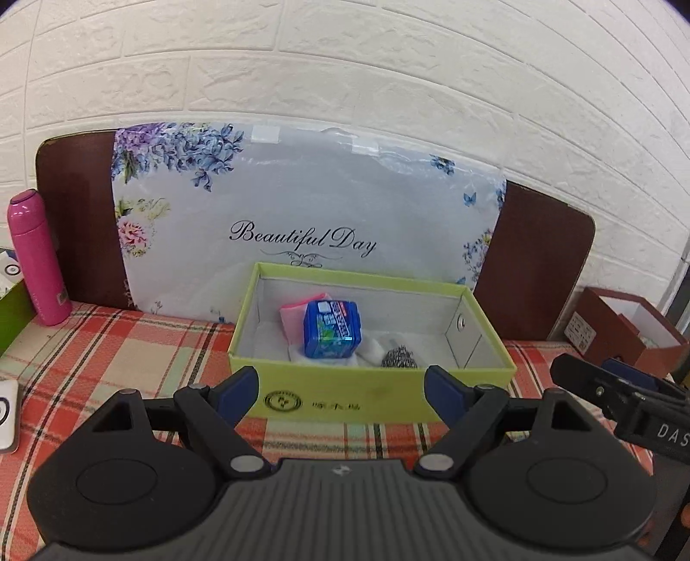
Prompt: Compute the depth of the spot at pixel (461, 333) in camera coordinates. I need it in inches.
Response: about 16.0 inches

Prompt: Is the distance from the camera to the plaid tablecloth located at (108, 345) greater than the distance to the spot at pixel (228, 36)? Yes or no?
Response: yes

Prompt: Has the floral board located at (301, 206) got more than 9 inches of space between it and the camera? Yes or no?
Response: yes

Prompt: I need to know which of the white brick wall located at (345, 65) and the spot at pixel (523, 193) is farther from the camera.
Response: the spot at pixel (523, 193)

Prompt: How much distance separates the camera from the spot at pixel (164, 192)? I need it in inches.
Response: about 12.5 inches

Prompt: Depth to the spot at pixel (135, 147), please. I need it in inches.
Response: about 11.3 inches

Prompt: Calculate the distance from the plaid tablecloth located at (108, 345) to the white brick wall located at (345, 65). I need it in inches.
Response: about 17.3 inches

